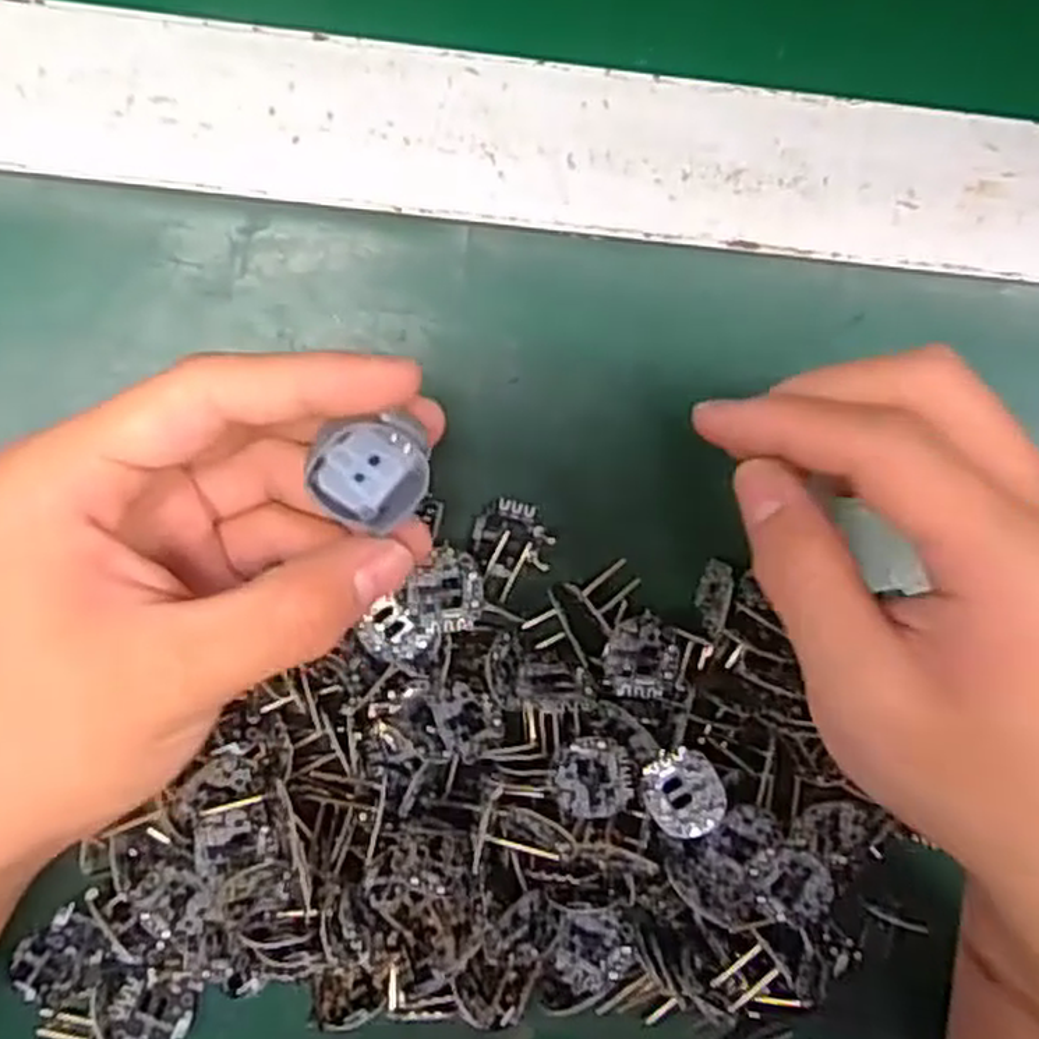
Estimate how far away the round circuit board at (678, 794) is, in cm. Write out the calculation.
Endpoints: (683, 747), (683, 840)
True size ≈ 2.7 cm
Size in the image = 840 - 747 = 93 px
Focal length ≈ 990 px
Depth = focal length × true size / size in the image = 990 × 2.7 / 93 = 28.7 cm
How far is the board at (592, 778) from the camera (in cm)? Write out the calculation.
Endpoints: (550, 779), (633, 779)
True size ≈ 2.4 cm
Size in the image = 633 - 550 = 83 px
Depth = focal length × true size / size in the image = 990 × 2.4 / 83 = 28.6 cm
